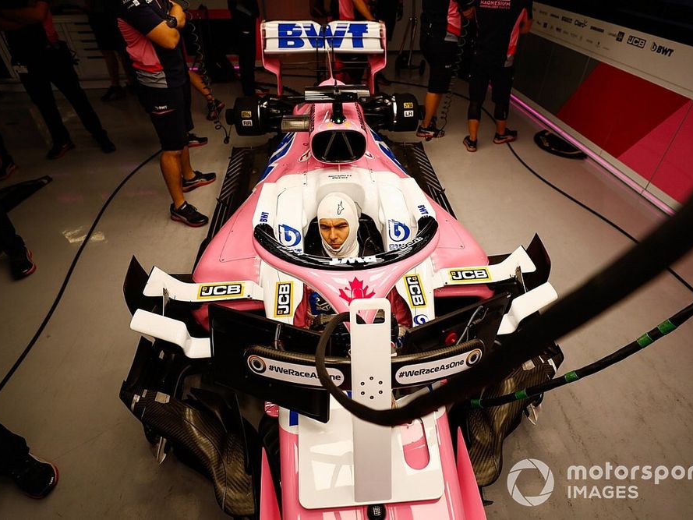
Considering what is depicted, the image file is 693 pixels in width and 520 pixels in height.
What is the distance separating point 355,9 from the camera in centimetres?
507

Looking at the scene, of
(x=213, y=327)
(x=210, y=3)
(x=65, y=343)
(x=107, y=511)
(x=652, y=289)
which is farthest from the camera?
(x=210, y=3)

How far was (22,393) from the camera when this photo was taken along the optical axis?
7.45 ft

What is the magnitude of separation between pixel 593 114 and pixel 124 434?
504 centimetres

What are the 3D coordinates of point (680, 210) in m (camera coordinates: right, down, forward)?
(0.24, -0.04, 0.31)

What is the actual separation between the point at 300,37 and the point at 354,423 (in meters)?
3.44

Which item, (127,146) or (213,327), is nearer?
(213,327)

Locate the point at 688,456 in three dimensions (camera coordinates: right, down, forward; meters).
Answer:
(1.73, 0.99, 2.12)

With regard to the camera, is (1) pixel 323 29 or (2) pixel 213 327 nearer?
(2) pixel 213 327

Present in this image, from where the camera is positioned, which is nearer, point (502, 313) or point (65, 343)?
point (502, 313)

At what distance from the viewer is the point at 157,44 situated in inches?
104

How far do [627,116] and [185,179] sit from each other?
14.1ft

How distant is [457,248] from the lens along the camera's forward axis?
2.27m

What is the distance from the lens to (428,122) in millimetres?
4818

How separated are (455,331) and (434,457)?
0.52 m

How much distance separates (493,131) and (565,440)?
3825mm

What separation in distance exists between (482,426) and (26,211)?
13.8ft

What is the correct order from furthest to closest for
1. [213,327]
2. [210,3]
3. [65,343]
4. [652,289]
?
[210,3], [652,289], [65,343], [213,327]

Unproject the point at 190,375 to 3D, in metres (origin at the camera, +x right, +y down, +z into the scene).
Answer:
(-0.88, 0.65, 2.25)

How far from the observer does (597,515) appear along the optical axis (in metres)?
1.91

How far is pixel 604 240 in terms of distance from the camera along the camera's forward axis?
344 cm

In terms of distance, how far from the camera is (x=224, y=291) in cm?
189

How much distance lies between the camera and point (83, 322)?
2.68 m
